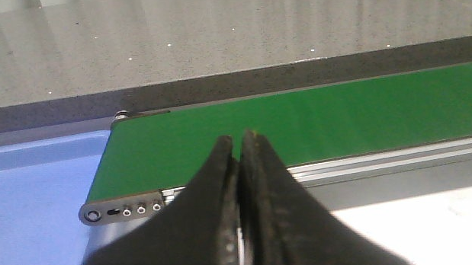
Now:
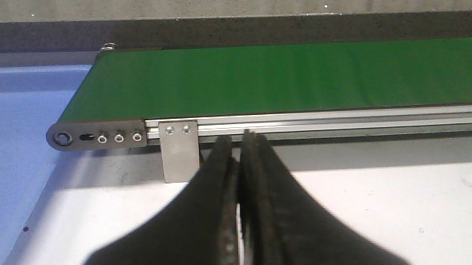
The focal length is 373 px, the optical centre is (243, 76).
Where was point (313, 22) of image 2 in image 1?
[302, 68]
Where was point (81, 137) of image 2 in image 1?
[108, 212]
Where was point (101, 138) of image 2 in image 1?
[126, 211]
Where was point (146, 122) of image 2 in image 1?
[163, 192]
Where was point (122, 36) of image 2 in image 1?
[132, 101]
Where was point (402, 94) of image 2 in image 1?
[386, 137]
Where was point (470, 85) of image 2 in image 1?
[446, 121]
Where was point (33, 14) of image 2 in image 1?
[50, 92]
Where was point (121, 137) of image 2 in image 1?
[143, 209]
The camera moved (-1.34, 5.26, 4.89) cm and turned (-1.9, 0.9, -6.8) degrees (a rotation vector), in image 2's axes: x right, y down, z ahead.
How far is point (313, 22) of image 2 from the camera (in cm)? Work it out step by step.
Match in image 1: (302, 68)
Lens distortion: small
Corrected for the turn = (302, 68) rotated by (1.9, -0.9, 6.8) degrees = (297, 62)
Disparity in y = 62 - 22 = 40 px
Pixels from centre = 62 - 76 = -14 px
Depth = (focal length * move down - pixels from centre * move ahead) / disparity = (373 * 5.26 - (-14) * 4.89) / 40 = (1961.98 - (-68.46)) / 40 = 2030.44 / 40 = 50.8 cm
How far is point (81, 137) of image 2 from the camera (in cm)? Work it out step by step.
Match in image 1: (108, 212)
Lens distortion: small
Corrected for the turn = (108, 212) rotated by (1.9, -0.9, 6.8) degrees = (88, 182)
Disparity in y = 182 - 137 = 45 px
Pixels from centre = 182 - 76 = 106 px
Depth = (focal length * move down - pixels from centre * move ahead) / disparity = (373 * 5.26 - 106 * 4.89) / 45 = (1961.98 - 518.34) / 45 = 1443.64 / 45 = 32.1 cm
